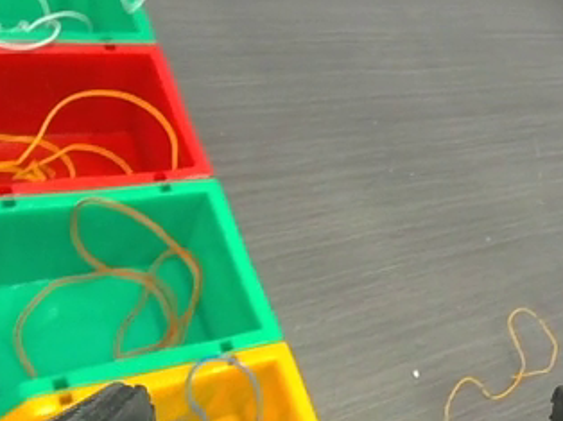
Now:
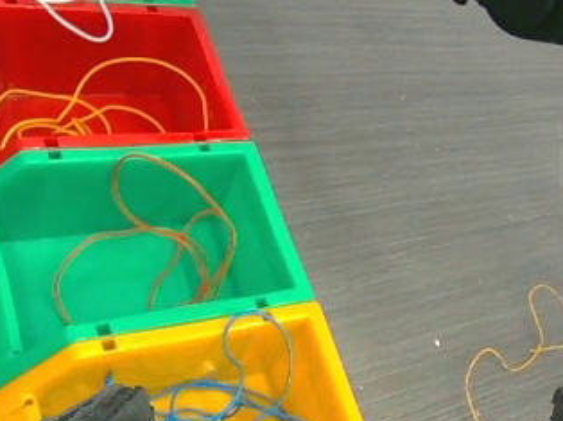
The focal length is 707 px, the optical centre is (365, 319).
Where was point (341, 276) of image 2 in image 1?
[315, 310]
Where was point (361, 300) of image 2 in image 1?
[336, 333]
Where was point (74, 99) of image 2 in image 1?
[36, 140]
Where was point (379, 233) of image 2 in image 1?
[353, 263]
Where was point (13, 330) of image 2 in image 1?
out of view
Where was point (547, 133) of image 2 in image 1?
[524, 152]
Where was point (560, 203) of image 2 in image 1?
[539, 223]
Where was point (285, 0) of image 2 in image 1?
[253, 30]
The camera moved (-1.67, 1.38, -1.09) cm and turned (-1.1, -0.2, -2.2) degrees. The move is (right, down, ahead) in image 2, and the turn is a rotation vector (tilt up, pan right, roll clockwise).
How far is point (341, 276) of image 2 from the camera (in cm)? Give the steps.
Match in image 1: (315, 310)
Lens distortion: small
With the camera's turn undone = (315, 310) rotated by (1.1, 0.2, 2.2) degrees = (318, 295)
Shift in x = 318 − 341 = -23 px
Pixels from centre = 318 − 365 = -47 px
Depth = (focal length × move right − pixels from centre × move ahead) / shift = (707 × (-1.67) − (-47) × (-1.09)) / (-23) = (-1180.69 − 51.23) / (-23) = -1231.92 / (-23) = 53.6 cm
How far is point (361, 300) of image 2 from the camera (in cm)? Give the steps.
Match in image 1: (336, 333)
Lens distortion: small
With the camera's turn undone = (336, 333) rotated by (1.1, 0.2, 2.2) degrees = (338, 318)
Shift in x = 338 − 361 = -23 px
Pixels from centre = 338 − 365 = -27 px
Depth = (focal length × move right − pixels from centre × move ahead) / shift = (707 × (-1.67) − (-27) × (-1.09)) / (-23) = (-1180.69 − 29.43) / (-23) = -1210.12 / (-23) = 52.6 cm
